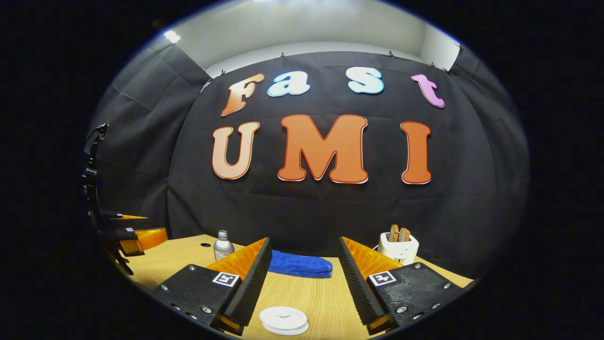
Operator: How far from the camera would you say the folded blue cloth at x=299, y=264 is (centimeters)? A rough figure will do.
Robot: 50 centimeters.
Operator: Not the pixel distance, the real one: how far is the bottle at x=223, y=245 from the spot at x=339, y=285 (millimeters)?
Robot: 406 millimeters.
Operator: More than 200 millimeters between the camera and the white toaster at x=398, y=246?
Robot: Yes.
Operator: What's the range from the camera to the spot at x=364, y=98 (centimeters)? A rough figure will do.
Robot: 61 centimeters.
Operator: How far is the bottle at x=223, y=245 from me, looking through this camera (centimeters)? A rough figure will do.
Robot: 34 centimeters.
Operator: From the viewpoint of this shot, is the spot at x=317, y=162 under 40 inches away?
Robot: Yes.
